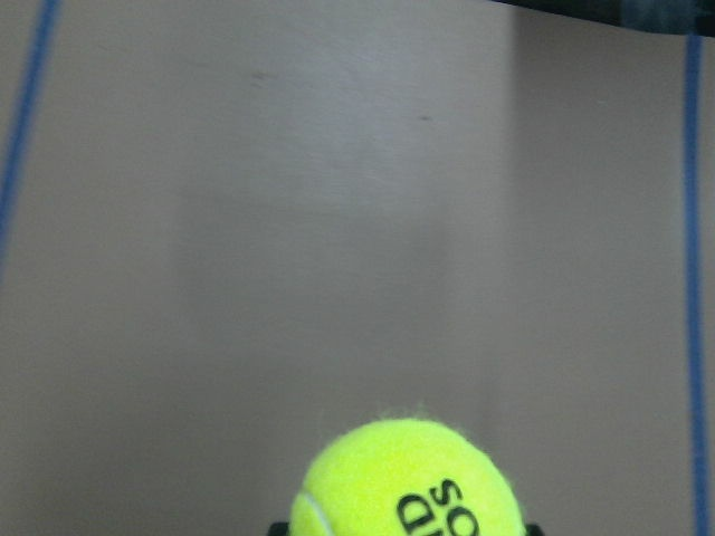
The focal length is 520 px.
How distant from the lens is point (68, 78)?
0.289 m

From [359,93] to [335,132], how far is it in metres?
0.029

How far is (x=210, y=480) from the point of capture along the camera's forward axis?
0.262 m

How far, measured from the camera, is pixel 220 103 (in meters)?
0.298

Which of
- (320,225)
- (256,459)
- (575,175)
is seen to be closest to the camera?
(256,459)

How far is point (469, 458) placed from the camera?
14.3cm

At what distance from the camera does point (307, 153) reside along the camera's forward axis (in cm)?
29.9

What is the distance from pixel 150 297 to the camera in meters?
0.274

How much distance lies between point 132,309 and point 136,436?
0.064 m

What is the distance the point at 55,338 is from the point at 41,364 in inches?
0.55

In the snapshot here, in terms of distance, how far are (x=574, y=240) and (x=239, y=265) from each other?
0.196 m

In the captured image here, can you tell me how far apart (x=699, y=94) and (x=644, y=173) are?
73mm

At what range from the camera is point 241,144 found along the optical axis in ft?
0.967

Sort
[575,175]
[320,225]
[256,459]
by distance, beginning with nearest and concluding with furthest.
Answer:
[256,459] → [320,225] → [575,175]

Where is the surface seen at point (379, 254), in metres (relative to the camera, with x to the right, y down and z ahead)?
(0.012, -0.007, 0.293)

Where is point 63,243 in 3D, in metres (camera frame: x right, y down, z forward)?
(-0.157, -0.012, 0.274)

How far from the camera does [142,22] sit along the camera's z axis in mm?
300

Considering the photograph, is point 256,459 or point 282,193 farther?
point 282,193

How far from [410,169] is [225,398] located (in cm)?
16.5

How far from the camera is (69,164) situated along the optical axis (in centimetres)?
28.1

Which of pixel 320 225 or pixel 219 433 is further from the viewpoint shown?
pixel 320 225

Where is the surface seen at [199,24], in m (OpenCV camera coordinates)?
(-0.094, -0.143, 0.304)
